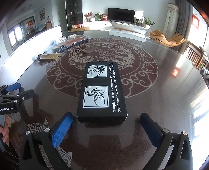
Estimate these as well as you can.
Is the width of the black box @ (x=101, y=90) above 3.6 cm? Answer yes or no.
Yes
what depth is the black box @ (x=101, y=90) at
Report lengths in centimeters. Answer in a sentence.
It's about 10 cm away.
